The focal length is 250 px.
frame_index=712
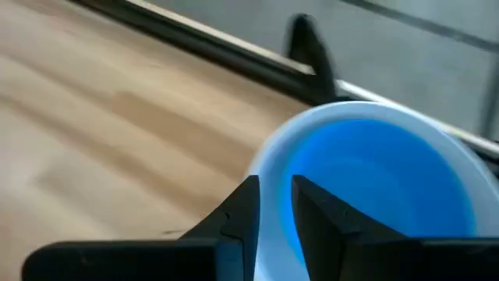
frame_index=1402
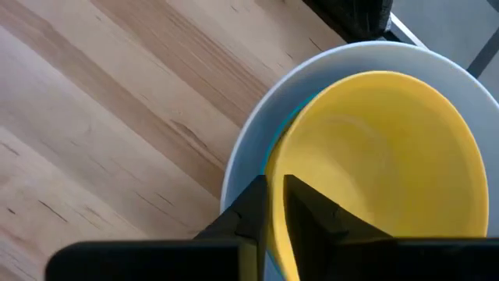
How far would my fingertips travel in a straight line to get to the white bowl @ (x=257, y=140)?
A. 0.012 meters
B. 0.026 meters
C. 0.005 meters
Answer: B
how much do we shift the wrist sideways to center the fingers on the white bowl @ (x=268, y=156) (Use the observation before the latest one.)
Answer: 0.001 meters to the left.
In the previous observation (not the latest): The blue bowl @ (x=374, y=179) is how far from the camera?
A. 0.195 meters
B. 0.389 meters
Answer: A
